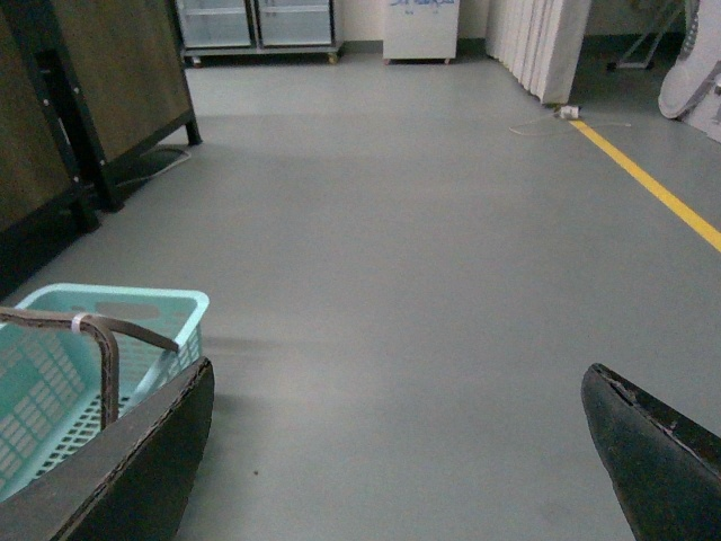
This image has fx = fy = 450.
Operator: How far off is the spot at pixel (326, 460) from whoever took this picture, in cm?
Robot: 66.2 centimeters
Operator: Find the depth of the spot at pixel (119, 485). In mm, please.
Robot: 67 millimeters
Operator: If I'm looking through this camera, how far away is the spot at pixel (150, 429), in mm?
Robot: 75 millimeters
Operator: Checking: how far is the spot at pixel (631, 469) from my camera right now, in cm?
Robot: 8.4 centimeters
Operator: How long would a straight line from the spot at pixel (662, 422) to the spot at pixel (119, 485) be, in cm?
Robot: 9.0 centimeters
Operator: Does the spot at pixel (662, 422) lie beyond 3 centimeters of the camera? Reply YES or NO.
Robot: YES
